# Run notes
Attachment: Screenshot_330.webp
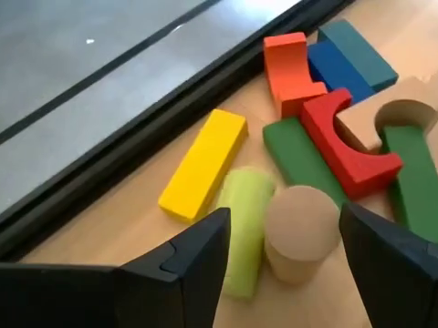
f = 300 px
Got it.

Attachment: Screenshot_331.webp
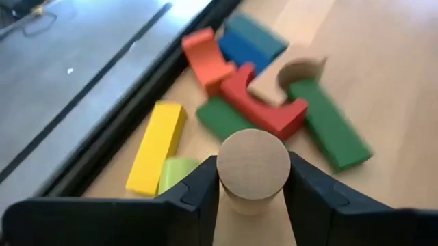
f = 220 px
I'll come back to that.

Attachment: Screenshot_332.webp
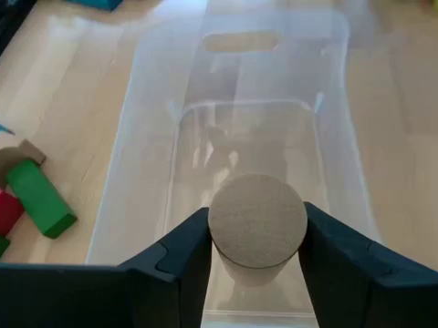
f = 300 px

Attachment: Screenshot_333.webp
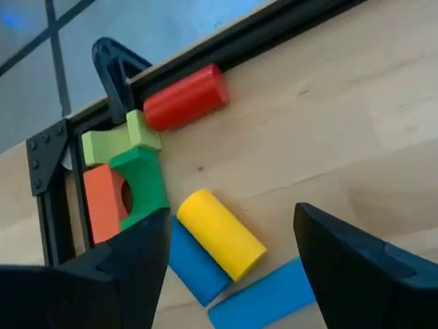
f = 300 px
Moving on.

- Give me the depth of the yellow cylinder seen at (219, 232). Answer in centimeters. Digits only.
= 19.8
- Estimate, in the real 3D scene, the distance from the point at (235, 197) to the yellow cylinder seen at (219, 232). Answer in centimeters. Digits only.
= 3.7
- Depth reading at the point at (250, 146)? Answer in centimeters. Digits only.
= 22.6
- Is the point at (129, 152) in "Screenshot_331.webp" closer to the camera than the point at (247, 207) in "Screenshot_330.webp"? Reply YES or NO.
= NO
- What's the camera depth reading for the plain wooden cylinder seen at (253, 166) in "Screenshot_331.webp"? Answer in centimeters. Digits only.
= 8.5
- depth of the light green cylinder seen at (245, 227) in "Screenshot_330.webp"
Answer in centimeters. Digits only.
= 14.8
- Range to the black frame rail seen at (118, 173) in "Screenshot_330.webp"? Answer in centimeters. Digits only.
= 20.3
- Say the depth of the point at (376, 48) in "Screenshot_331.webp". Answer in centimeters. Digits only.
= 20.0
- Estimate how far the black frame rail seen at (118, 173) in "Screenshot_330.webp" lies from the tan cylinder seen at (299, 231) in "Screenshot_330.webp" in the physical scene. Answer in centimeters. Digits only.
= 13.6
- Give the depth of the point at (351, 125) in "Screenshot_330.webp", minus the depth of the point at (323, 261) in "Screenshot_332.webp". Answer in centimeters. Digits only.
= 8.4
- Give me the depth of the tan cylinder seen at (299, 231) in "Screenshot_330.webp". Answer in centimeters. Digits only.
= 10.9
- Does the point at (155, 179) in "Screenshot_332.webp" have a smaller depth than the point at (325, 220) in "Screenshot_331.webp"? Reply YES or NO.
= NO
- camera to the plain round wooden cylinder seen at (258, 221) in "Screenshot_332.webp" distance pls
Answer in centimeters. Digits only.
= 8.5
